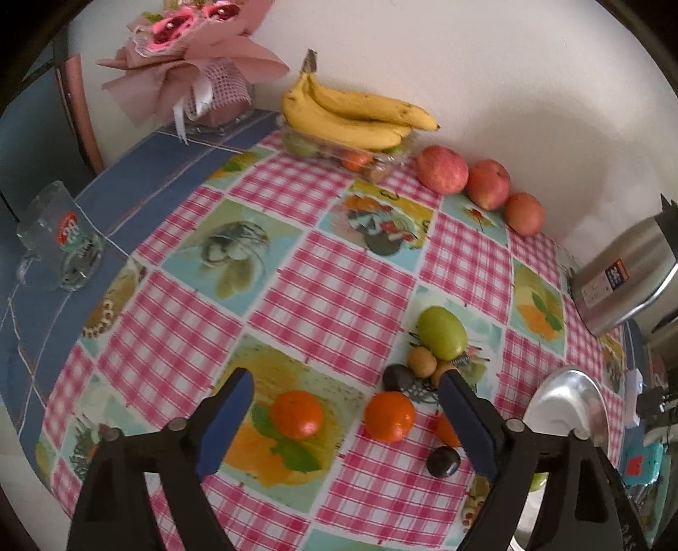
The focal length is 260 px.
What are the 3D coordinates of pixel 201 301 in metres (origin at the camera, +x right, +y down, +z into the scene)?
(-0.131, 0.003, 0.215)

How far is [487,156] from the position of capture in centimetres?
33.2

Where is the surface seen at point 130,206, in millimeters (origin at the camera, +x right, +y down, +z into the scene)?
(-294, -127, 253)

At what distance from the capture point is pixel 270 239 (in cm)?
25.9

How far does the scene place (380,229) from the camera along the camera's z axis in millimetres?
285

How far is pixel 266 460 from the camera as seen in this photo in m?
0.166

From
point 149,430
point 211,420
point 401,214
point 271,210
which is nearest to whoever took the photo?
point 211,420

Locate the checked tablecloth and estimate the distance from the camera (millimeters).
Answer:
(322, 297), 239 millimeters

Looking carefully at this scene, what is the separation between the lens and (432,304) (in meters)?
0.254

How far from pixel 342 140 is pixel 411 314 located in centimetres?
22.3

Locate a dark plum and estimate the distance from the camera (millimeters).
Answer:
[443,462], 167 millimeters

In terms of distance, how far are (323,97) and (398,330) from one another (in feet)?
1.038

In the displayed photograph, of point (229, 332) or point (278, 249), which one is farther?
point (278, 249)

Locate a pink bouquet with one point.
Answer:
[191,64]

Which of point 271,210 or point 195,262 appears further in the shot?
point 271,210

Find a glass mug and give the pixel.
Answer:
(64, 242)

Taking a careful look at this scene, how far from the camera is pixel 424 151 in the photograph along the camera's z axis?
31.8cm

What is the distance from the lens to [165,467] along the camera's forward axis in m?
0.046

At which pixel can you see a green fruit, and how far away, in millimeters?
(442, 338), 205 millimeters

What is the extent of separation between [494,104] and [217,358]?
0.477 metres

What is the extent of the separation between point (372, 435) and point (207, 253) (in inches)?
8.99

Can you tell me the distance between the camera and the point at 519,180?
33.2 cm
